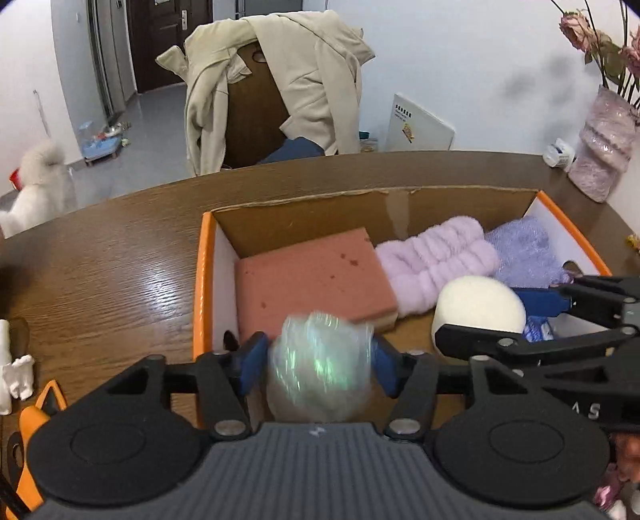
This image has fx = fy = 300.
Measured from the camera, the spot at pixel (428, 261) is twenty-one centimetres away.
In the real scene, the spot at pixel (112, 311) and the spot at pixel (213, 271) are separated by thirteen centimetres, point to point.
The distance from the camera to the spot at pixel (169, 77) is three hundred eleven centimetres.
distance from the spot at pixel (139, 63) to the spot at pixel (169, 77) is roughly fifty-two centimetres
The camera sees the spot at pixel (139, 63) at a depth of two hundred seventy-eight centimetres.
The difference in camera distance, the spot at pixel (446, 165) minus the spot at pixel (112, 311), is nineteen centimetres.
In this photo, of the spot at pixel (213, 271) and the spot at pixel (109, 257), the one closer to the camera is the spot at pixel (213, 271).
